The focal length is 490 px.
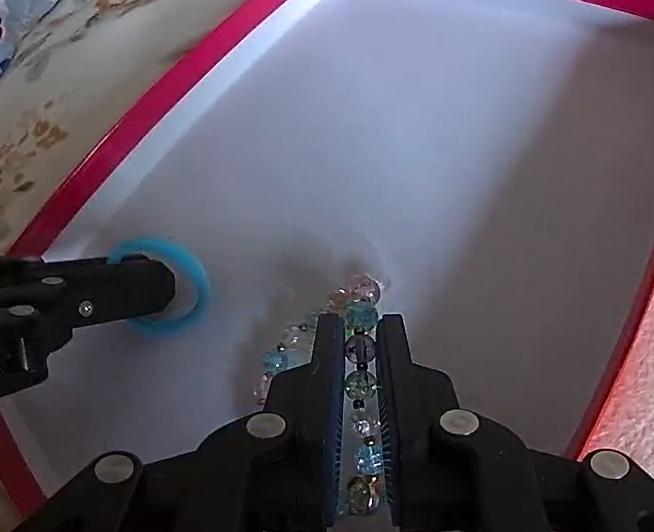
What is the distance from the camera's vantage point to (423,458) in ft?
0.25

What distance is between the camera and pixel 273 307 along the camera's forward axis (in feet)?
0.52

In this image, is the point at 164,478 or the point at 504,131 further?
the point at 504,131

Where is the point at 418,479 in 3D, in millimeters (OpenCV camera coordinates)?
(14, 34, 71)

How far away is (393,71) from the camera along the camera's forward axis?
0.643 feet

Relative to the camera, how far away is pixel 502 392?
12.4 centimetres

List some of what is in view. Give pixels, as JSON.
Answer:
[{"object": "pastel bead bracelet", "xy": [361, 381]}]

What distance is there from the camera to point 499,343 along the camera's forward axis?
13.0 centimetres

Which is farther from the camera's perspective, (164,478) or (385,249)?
(385,249)

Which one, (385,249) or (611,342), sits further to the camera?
(385,249)

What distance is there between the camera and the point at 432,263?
0.493 feet

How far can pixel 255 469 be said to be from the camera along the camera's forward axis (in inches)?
2.83

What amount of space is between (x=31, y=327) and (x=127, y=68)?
0.25 metres

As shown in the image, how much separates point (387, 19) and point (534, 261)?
0.14 meters

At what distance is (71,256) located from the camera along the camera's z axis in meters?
0.21

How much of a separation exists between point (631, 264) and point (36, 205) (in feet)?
1.01

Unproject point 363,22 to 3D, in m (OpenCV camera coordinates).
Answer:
(0.017, -0.119, 0.221)

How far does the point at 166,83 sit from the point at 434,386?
0.607 ft
